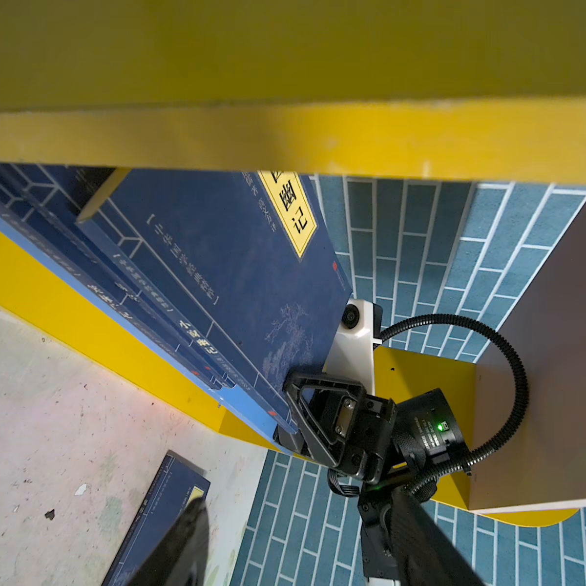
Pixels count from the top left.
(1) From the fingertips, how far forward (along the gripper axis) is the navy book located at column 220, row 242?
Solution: 0.077 m.
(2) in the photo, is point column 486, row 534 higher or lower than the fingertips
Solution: Lower.
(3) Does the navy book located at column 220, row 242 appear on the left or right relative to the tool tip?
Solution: Left.
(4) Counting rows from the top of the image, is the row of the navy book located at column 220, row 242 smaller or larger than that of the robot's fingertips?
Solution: Smaller.
